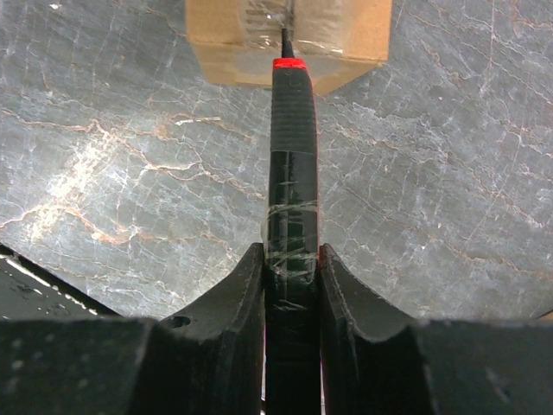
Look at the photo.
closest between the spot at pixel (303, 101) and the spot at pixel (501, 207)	The spot at pixel (303, 101).
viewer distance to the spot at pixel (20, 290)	28.8 cm.
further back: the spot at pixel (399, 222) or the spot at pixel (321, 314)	The spot at pixel (399, 222).
